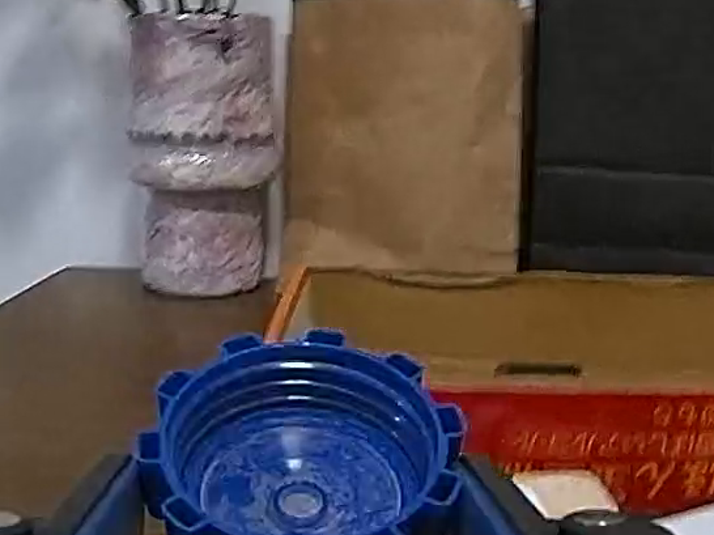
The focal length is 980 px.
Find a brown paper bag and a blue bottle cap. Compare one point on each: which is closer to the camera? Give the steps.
Brown paper bag: at (403, 152), depth ≈ 81.5 cm
Blue bottle cap: at (301, 465), depth ≈ 15.6 cm
Comparison: 15.6 < 81.5
Closer: blue bottle cap
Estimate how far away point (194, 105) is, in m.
0.785
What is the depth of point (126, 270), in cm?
92.6
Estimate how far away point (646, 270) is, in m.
0.750
